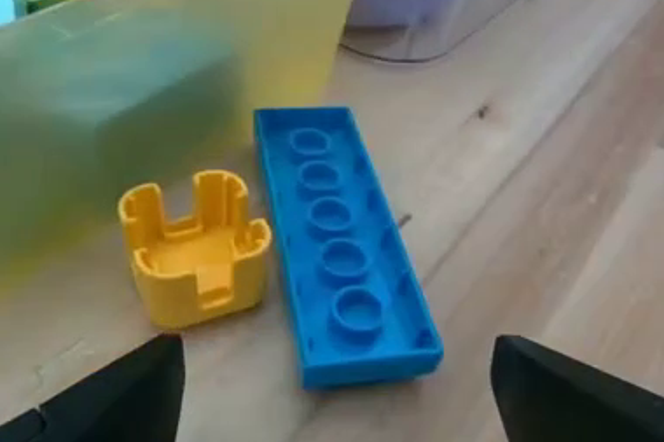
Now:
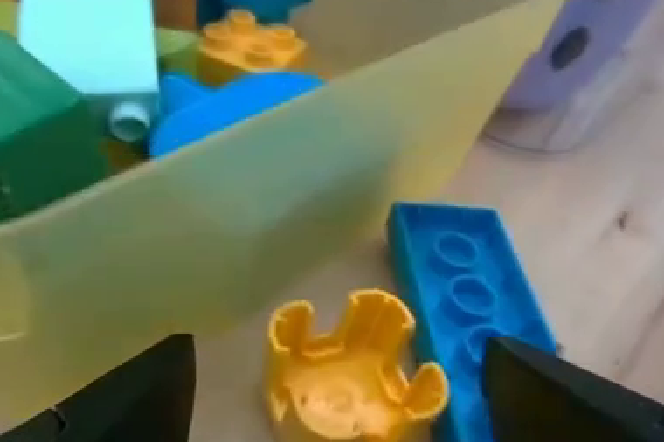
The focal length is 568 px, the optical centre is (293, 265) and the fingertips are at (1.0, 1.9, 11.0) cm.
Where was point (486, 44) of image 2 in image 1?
out of view
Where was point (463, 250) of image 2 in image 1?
[317, 143]
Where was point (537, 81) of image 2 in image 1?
out of view
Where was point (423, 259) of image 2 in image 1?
[279, 152]
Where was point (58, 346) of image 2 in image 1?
out of view
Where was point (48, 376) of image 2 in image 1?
out of view
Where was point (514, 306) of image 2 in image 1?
[359, 182]
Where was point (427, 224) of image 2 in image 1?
[284, 125]
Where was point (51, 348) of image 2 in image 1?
out of view
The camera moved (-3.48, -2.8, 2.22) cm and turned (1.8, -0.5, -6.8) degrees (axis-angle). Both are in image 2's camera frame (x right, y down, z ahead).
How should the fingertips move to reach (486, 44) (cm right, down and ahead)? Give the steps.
Same point in image 1: out of view, so can't triangulate
Estimated depth ≈ 13.5 cm
Right of the camera = (x - centre x) × depth / focal length = (486 - 293) × 13.5 / 568 = 4.6 cm
Down from the camera = (y - centre y) × depth / focal length = (44 - 265) × 13.5 / 568 = -5.3 cm
From the fingertips = (right, down, depth) - fingertips = (4.6, -5.3, 13.5) - (1.0, 1.9, 11.0) = (3.6, -7.2, 2.5) cm
Would the fingertips close on that exact spot? no
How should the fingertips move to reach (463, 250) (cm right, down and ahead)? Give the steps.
Same point in image 1: (317, 143)
Lens distortion: small
Corrected for the turn = (317, 143) rotated by (-1.8, 0.5, 6.8) degrees = (335, 165)
Disparity in x = 335 - 463 = -128 px
Pixels from centre = 335 - 293 = 42 px
Depth = (focal length × move right - pixels from centre × move ahead) / disparity = (568 × (-3.48) - 42 × 2.22) / (-128) = (-1976.64 - 93.24) / (-128) = -2069.88 / (-128) = 16.2 cm
Right of the camera = (x - centre x) × depth / focal length = (463 - 293) × 16.2 / 568 = 4.8 cm
Down from the camera = (y - centre y) × depth / focal length = (250 - 265) × 16.2 / 568 = -0.4 cm
From the fingertips = (right, down, depth) - fingertips = (4.8, -0.4, 16.2) - (1.0, 1.9, 11.0) = (3.8, -2.3, 5.2) cm
Would the fingertips close on that exact spot? no
